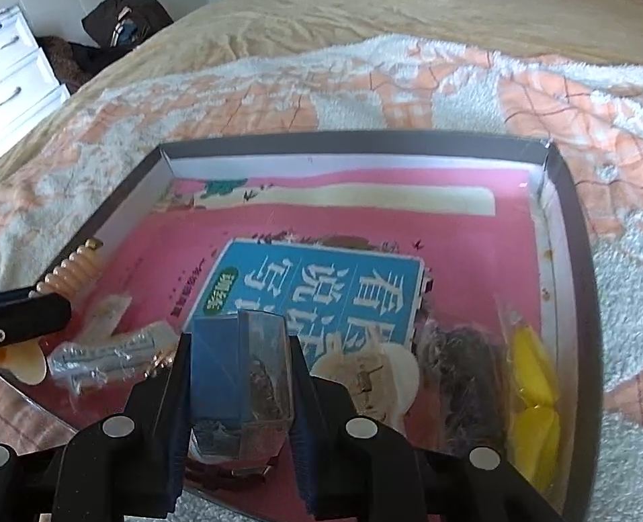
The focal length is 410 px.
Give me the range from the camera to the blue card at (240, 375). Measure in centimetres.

9.4 centimetres.

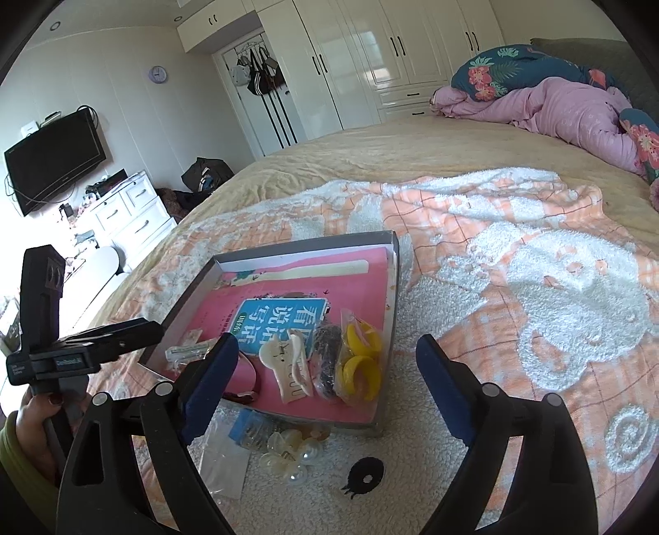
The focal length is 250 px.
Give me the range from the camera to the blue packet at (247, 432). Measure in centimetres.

15.2 centimetres.

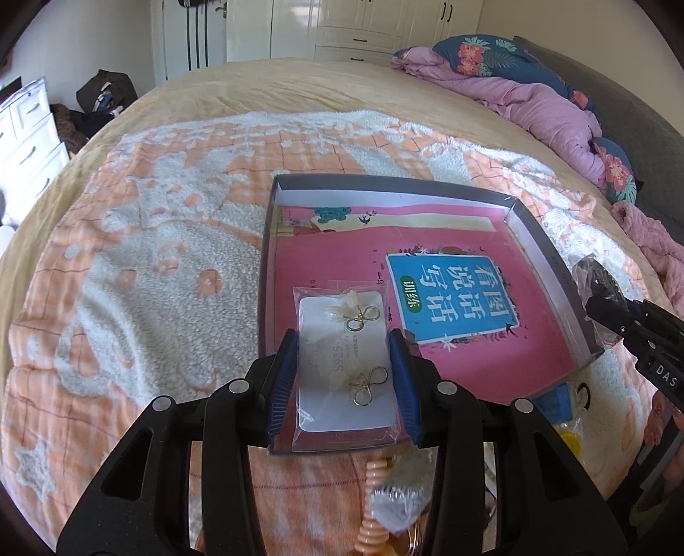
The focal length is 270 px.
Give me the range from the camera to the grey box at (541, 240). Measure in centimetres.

25.3 centimetres.

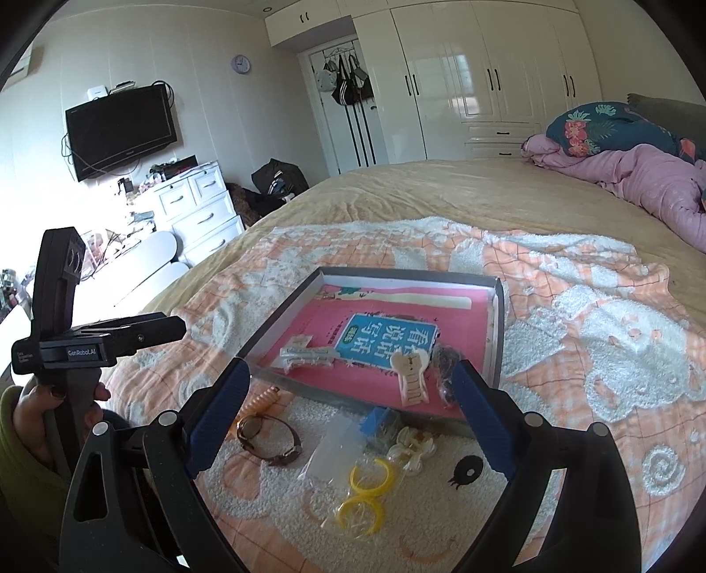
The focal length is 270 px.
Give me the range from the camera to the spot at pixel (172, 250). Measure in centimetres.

122.4 centimetres.

